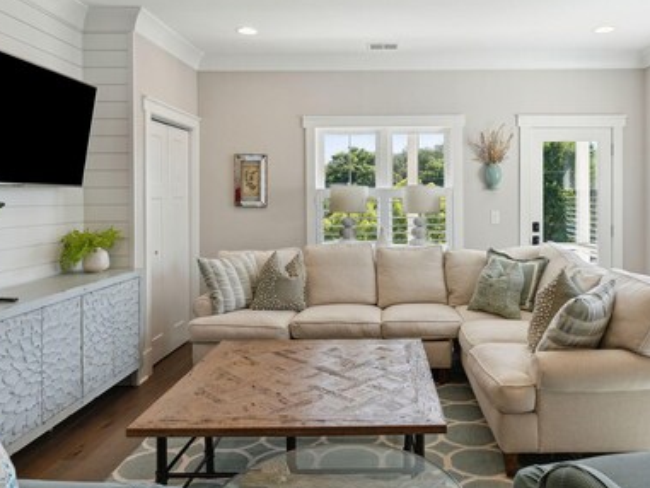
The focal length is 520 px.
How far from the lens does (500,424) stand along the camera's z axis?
2.52 metres

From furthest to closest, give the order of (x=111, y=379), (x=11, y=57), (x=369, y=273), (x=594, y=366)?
(x=369, y=273)
(x=111, y=379)
(x=11, y=57)
(x=594, y=366)

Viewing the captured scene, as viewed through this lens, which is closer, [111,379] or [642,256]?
[111,379]

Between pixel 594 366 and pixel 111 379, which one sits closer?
pixel 594 366

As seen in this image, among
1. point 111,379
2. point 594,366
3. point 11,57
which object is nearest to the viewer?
point 594,366

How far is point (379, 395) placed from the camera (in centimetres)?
230

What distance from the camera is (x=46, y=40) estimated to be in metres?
3.57

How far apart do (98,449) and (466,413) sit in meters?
2.06

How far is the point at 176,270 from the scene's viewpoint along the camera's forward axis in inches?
189

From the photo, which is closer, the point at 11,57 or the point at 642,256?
the point at 11,57

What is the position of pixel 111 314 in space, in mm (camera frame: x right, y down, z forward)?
(-1340, 439, 3576)

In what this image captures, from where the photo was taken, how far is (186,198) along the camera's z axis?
4987 millimetres

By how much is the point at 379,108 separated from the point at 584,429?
134 inches

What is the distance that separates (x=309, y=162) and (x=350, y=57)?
3.53ft

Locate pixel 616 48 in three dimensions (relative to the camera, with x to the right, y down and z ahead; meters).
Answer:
(2.69, -1.80, 4.45)

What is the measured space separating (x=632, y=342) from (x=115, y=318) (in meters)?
3.06

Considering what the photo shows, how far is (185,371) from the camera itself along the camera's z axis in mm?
4268

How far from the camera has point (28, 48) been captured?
3417 millimetres

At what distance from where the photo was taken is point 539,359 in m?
2.43

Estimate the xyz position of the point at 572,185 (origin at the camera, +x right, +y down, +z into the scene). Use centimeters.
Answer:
(241, -57, 483)

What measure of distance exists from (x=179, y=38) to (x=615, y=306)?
12.8 ft

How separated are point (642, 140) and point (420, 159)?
2128mm

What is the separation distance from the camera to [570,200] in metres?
4.85
